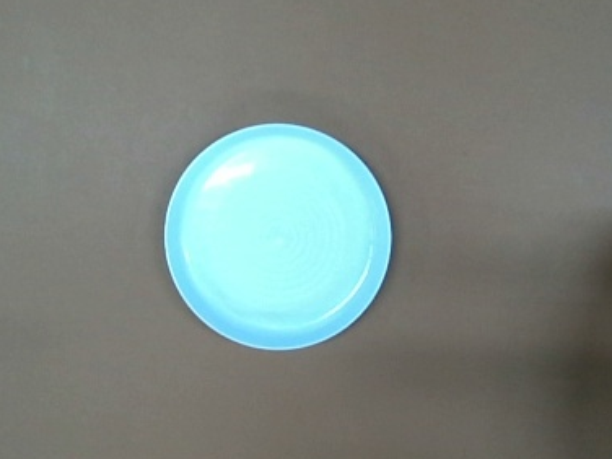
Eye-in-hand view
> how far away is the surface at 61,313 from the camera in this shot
54.8 centimeters
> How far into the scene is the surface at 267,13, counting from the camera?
53.1 centimeters
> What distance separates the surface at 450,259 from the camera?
53.8 centimeters
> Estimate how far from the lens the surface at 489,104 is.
53.0 centimeters
